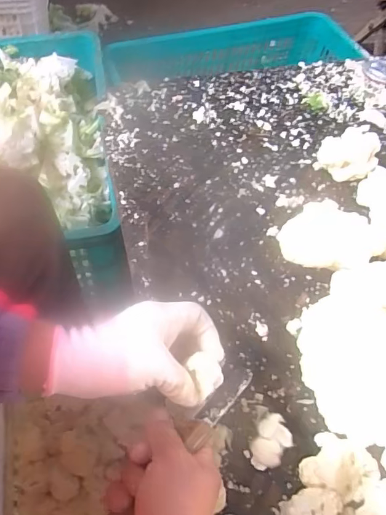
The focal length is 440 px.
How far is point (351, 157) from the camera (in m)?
0.537
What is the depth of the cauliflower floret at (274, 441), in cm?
38.6
